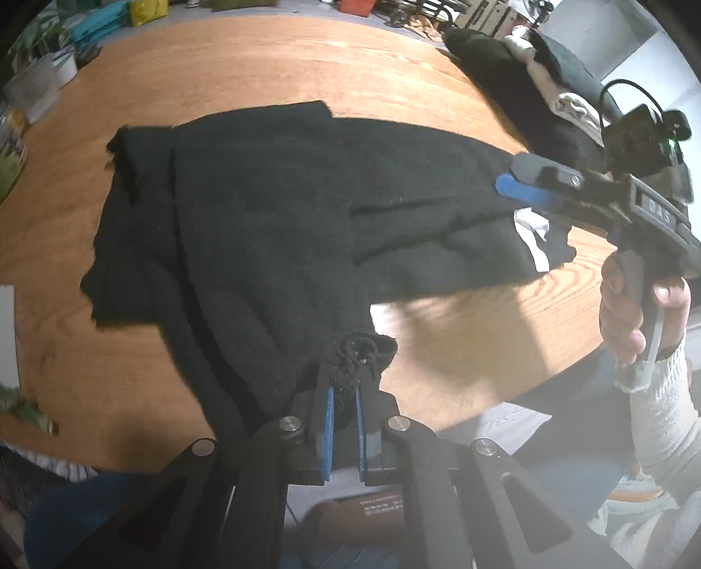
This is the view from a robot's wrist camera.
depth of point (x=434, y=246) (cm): 20.0
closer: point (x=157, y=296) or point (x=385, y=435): point (x=385, y=435)
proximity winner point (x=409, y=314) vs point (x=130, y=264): point (x=130, y=264)
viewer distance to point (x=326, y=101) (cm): 23.4
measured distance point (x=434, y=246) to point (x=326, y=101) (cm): 17.9
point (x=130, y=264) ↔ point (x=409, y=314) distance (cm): 18.3
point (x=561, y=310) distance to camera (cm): 24.4
